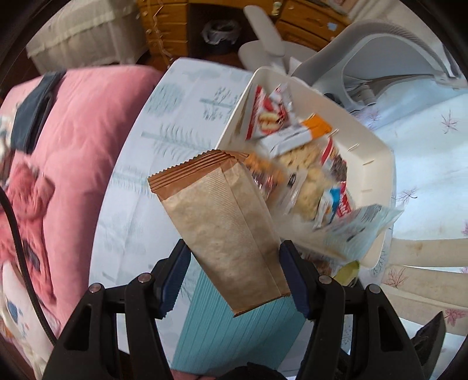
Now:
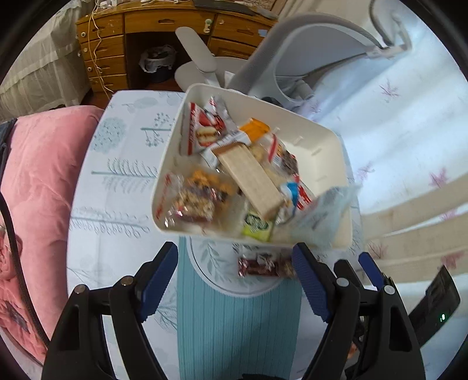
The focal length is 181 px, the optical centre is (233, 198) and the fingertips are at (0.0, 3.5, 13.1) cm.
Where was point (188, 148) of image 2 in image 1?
[248, 130]
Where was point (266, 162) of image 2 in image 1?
[318, 163]
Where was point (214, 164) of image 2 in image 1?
[273, 153]
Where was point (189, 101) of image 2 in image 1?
[256, 84]
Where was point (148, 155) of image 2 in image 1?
[203, 128]
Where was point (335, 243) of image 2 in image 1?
[364, 260]
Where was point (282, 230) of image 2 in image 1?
[318, 233]
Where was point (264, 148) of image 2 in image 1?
[320, 148]
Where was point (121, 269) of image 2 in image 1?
[152, 233]
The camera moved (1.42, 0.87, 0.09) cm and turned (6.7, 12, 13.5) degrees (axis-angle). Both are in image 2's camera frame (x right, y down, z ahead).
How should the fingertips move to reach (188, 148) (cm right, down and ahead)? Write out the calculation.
Same point in image 1: (248, 130)
Lens distortion: small
Without the rotation = (248, 130) rotated by (-6.7, -12, -13.5) degrees = (197, 155)
Parallax in x = 197 - 188 = 9 px, too small to triangulate
Depth: about 29.2 cm
Right of the camera: about -7.6 cm
Down from the camera: about -8.5 cm
From the fingertips = (right, down, depth) - fingertips = (-7.6, -8.5, 29.2) - (0.0, 3.5, 13.1) = (-7.6, -12.0, 16.1) cm
Is that point where the fingertips would close? no
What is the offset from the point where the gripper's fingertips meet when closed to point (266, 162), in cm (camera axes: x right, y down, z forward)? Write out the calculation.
Same point in image 1: (318, 163)
Lens distortion: too large to triangulate
Depth: about 29.1 cm
Right of the camera = (x - centre x) * depth / focal length = (266 - 233) * 29.1 / 181 = 5.3 cm
Down from the camera = (y - centre y) * depth / focal length = (162 - 198) * 29.1 / 181 = -5.8 cm
From the fingertips = (right, down, depth) - fingertips = (5.3, -5.8, 29.1) - (0.0, 3.5, 13.1) = (5.3, -9.3, 16.0) cm
Is that point where the fingertips would close? no
